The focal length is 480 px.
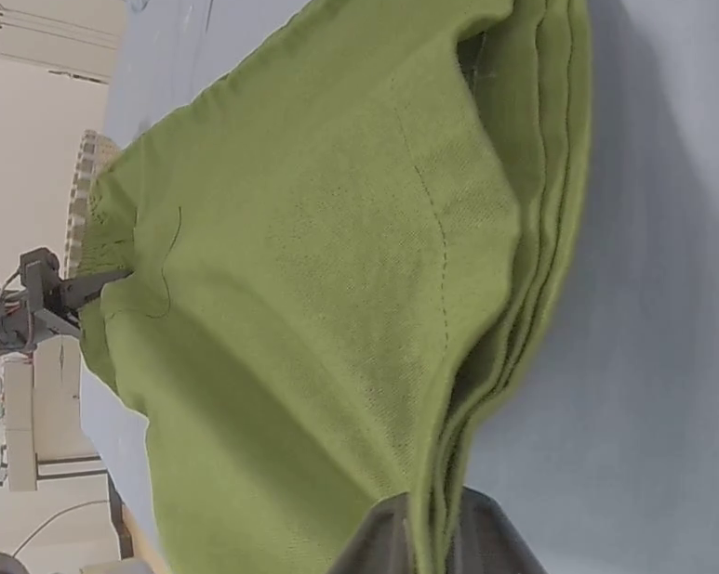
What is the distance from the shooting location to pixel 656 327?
0.337ft

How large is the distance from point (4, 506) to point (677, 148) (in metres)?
3.953

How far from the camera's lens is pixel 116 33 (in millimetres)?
1841

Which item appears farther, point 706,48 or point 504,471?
point 504,471

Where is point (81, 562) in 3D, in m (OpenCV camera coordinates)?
(-2.032, 1.978, 2.990)

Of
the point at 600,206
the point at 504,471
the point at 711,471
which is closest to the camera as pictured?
the point at 711,471

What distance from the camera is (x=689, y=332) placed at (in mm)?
96

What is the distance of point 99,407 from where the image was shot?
827 millimetres

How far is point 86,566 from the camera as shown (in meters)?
2.996

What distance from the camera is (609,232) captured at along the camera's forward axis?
114mm

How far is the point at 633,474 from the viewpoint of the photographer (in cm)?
10.5

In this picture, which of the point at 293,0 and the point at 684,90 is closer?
the point at 684,90

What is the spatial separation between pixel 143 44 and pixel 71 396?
10.213 ft

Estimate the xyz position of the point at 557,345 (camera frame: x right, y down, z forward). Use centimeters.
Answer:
(5.4, 1.7, 12.6)

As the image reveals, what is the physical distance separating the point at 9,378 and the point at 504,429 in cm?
365.5

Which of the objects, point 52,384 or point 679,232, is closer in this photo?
point 679,232

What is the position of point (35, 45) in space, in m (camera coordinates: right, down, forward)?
(-1.520, -1.071, 1.845)

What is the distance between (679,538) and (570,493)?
0.032 meters

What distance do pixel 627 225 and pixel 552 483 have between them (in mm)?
74

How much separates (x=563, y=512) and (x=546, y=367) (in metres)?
0.041

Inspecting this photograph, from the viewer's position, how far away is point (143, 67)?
0.755 meters

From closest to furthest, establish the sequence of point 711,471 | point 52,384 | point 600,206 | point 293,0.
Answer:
point 711,471, point 600,206, point 293,0, point 52,384

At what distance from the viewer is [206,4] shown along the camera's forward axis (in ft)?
1.512
